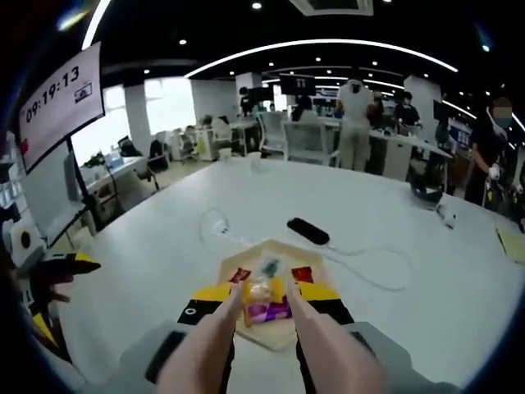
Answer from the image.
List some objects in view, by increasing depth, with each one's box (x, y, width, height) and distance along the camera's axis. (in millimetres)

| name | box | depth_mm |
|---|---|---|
| beige hexagonal tray | [218, 240, 112, 110] | 204 |
| purple snack packet | [246, 296, 46, 27] | 228 |
| yellow snack packet | [243, 277, 42, 28] | 261 |
| red snack packet | [291, 267, 23, 16] | 293 |
| red snack packet | [230, 268, 21, 15] | 304 |
| black power bank | [287, 218, 43, 27] | 385 |
| white cable | [198, 207, 215, 85] | 456 |
| paper cup | [247, 152, 14, 17] | 777 |
| paper cup | [219, 148, 12, 13] | 936 |
| white office chair | [282, 121, 57, 46] | 1566 |
| white office chair | [258, 112, 28, 41] | 2148 |
| large display screen | [280, 75, 36, 21] | 2191 |
| white office chair | [212, 122, 21, 21] | 3206 |
| large display screen | [249, 87, 25, 16] | 3317 |
| white office chair | [177, 131, 20, 33] | 3995 |

